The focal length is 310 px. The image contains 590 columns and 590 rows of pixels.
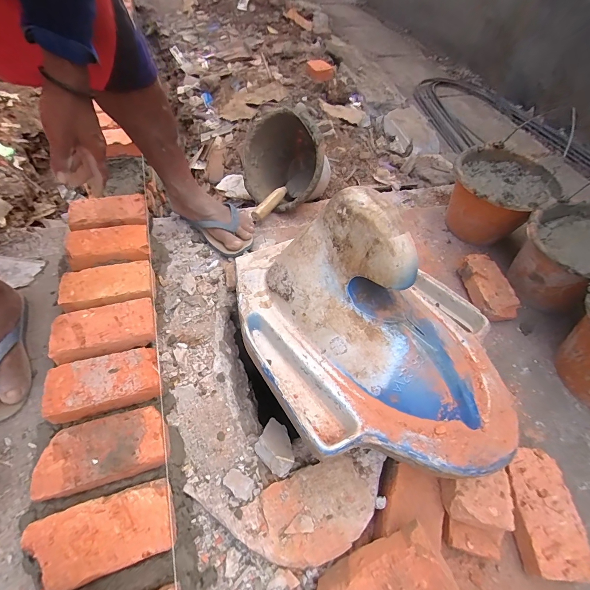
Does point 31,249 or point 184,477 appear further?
point 31,249

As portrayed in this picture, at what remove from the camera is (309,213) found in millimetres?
889

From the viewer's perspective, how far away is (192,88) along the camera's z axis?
1396 mm

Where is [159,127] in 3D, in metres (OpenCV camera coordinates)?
(-0.272, -0.336, 0.626)

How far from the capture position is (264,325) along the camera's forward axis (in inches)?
20.34

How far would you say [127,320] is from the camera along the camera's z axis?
54.9 cm

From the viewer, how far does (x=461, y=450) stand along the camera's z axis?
1.323 feet

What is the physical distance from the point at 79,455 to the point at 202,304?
1.043ft

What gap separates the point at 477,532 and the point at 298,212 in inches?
29.51

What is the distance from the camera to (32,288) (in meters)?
0.67

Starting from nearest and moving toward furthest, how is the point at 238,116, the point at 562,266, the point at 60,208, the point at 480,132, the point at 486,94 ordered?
the point at 562,266
the point at 60,208
the point at 238,116
the point at 480,132
the point at 486,94

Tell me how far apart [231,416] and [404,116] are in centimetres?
159.4

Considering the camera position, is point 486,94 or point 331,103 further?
point 486,94

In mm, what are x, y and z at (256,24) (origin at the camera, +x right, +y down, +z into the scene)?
(-244, -1730, 1977)

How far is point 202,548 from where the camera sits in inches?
17.45

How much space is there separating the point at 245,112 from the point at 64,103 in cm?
102.6

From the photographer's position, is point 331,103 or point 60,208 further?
point 331,103

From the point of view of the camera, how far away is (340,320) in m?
0.47

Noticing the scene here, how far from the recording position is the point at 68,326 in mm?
537

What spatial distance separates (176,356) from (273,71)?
1.45 meters

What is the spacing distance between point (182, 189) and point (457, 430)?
0.71 meters

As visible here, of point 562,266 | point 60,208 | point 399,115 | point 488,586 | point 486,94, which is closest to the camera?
point 488,586

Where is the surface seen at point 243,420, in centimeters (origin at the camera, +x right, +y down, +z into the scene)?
(-8.7, 21.2, 54.1)
